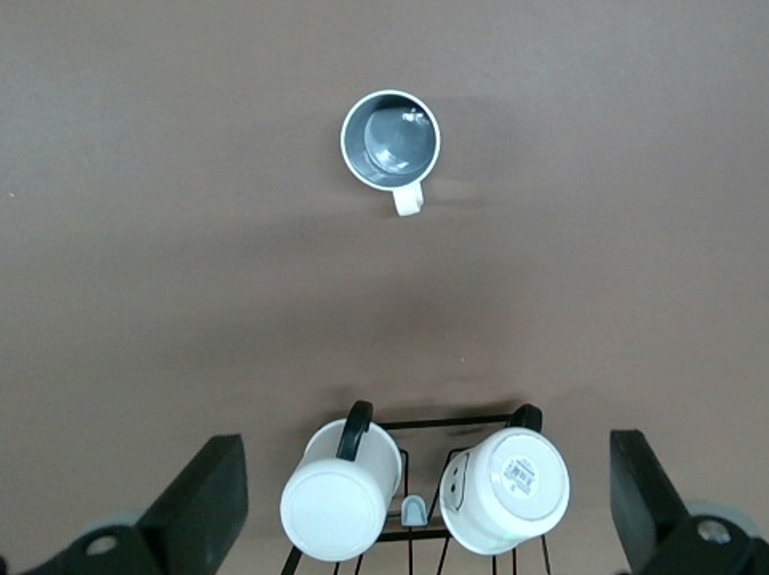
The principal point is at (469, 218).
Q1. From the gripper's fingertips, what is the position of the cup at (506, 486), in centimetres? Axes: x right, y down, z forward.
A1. (4.1, 15.9, 33.8)

